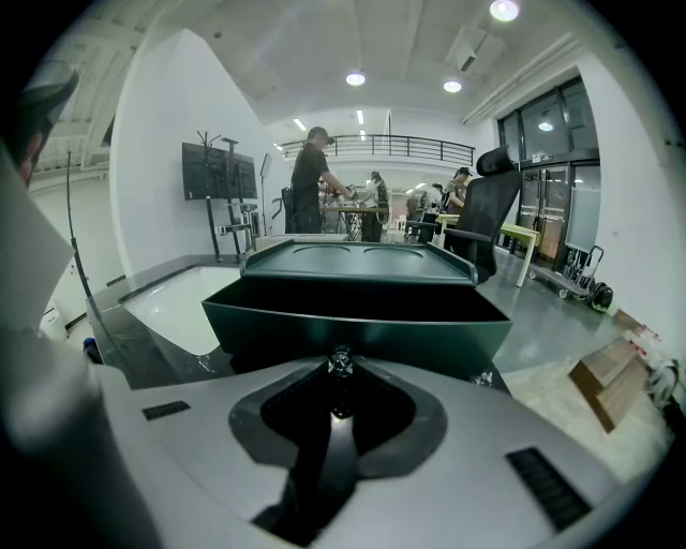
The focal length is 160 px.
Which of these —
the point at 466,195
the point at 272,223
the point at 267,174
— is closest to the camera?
the point at 466,195

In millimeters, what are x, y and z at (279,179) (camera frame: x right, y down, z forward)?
(-1291, -2024, 2888)

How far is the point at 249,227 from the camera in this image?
0.423m

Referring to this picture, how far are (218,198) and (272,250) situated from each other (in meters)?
2.173

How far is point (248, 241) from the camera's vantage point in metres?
0.436

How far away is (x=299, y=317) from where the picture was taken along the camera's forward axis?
0.363 ft

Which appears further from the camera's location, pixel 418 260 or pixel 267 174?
pixel 267 174

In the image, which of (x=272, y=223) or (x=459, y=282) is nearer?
(x=459, y=282)

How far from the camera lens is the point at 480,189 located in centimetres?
77.8

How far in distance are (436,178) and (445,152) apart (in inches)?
33.88

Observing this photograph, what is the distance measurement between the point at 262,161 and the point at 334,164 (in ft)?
10.057

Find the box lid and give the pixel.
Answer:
(359, 263)

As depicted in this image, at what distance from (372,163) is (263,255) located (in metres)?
5.560

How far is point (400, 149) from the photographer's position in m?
4.099

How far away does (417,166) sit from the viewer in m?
4.138

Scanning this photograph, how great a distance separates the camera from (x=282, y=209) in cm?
283.5

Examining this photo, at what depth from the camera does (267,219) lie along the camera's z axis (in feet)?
8.795

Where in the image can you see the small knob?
(341, 361)

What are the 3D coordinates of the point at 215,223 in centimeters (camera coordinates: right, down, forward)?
(-156.6, -68.6, 165.7)
